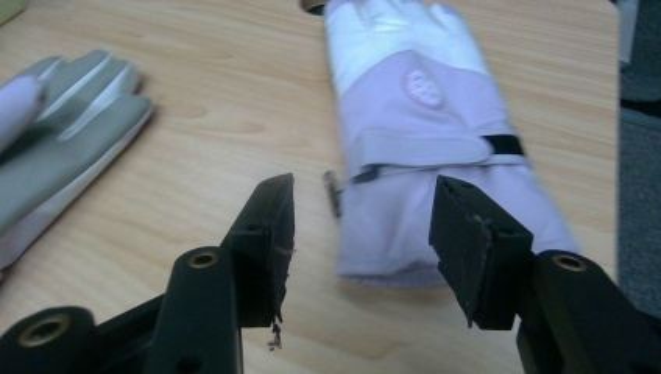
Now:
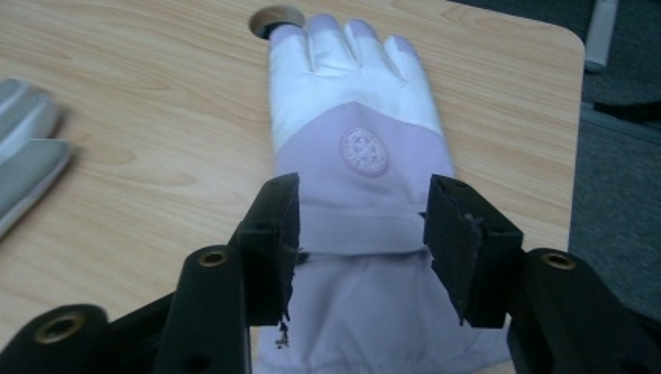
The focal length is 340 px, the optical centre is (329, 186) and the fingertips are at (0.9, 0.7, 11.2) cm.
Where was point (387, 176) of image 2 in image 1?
[445, 109]
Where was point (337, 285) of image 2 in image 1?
[407, 198]
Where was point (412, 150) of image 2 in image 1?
[465, 89]
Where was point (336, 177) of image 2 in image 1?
[400, 108]
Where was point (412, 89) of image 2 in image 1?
[460, 41]
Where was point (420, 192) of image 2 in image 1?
[476, 122]
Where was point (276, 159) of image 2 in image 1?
[342, 101]
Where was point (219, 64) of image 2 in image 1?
[275, 36]
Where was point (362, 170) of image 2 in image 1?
[423, 102]
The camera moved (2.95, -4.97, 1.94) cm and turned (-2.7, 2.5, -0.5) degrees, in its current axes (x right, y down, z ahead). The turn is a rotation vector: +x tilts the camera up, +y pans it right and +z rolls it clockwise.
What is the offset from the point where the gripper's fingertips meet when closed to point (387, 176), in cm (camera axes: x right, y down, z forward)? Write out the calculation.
Same point in image 1: (445, 109)
Lens distortion: small
With the camera's turn undone = (445, 109) rotated by (2.7, -2.5, 0.5) degrees = (431, 94)
Disparity in y = 94 - 176 = -82 px
Pixels from centre = 94 - 186 = -92 px
Depth = (focal length × move down - pixels from centre × move ahead) / disparity = (340 × (-4.97) - (-92) × 1.94) / (-82) = (-1689.8 - (-178.48)) / (-82) = -1511.32 / (-82) = 18.4 cm
Right of the camera = (x - centre x) × depth / focal length = (387 - 329) × 18.4 / 340 = 3.1 cm
Down from the camera = (y - centre y) × depth / focal length = (176 - 186) × 18.4 / 340 = -0.5 cm
From the fingertips = (right, down, depth) - fingertips = (3.1, -0.5, 18.4) - (0.9, 0.7, 11.2) = (2.2, -1.2, 7.2) cm
Would closing now pinch that exact spot? no
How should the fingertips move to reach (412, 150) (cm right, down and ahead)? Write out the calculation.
Same point in image 1: (465, 89)
Lens distortion: small
With the camera's turn undone = (465, 89) rotated by (2.7, -2.5, 0.5) degrees = (451, 74)
Disparity in y = 74 - 150 = -76 px
Pixels from centre = 74 - 186 = -112 px
Depth = (focal length × move down - pixels from centre × move ahead) / disparity = (340 × (-4.97) - (-112) × 1.94) / (-76) = (-1689.8 - (-217.28)) / (-76) = -1472.52 / (-76) = 19.4 cm
Right of the camera = (x - centre x) × depth / focal length = (412 - 329) × 19.4 / 340 = 4.7 cm
Down from the camera = (y - centre y) × depth / focal length = (150 - 186) × 19.4 / 340 = -2.1 cm
From the fingertips = (right, down, depth) - fingertips = (4.7, -2.1, 19.4) - (0.9, 0.7, 11.2) = (3.8, -2.8, 8.2) cm
Would closing now pinch that exact spot? no
